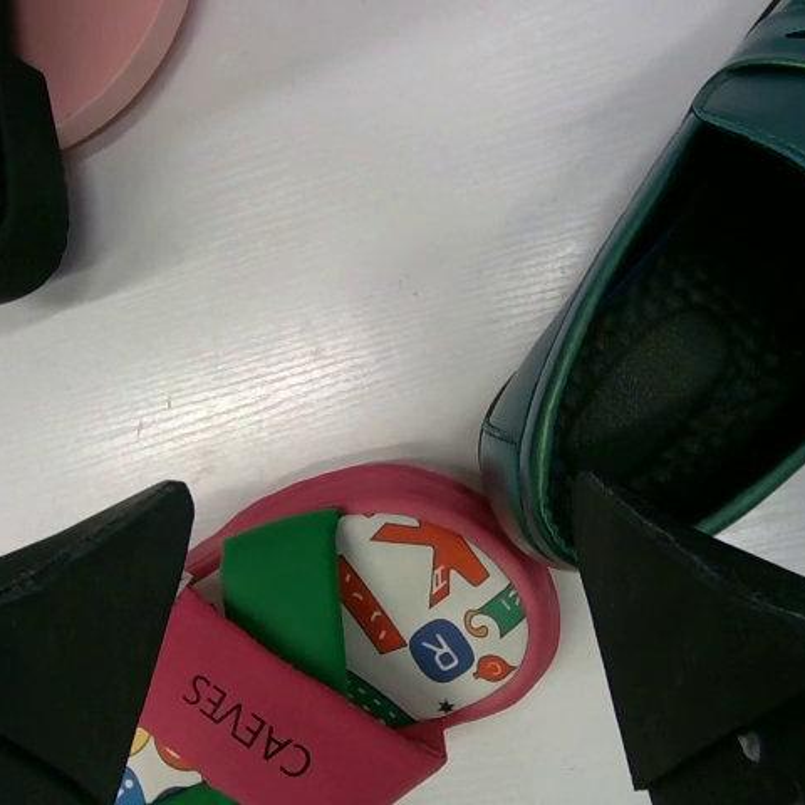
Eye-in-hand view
Operator: If a person looks straight into the lens, is the flip-flop at 405,577 on their right side relative to the green loafer at 755,292?
Robot: yes
Operator: If the wrist rolled 180 degrees so the camera is upside down, would the green loafer at 755,292 show up to the right or left of the flip-flop at 405,577?
Robot: left
Operator: In a top-to-bottom list of what's in the photo, would the green loafer at 755,292 be placed after the flip-flop at 405,577?
Robot: no
Operator: If the picture loses rows of pixels from its top, does the green loafer at 755,292 outlast the flip-flop at 405,577?
Robot: no
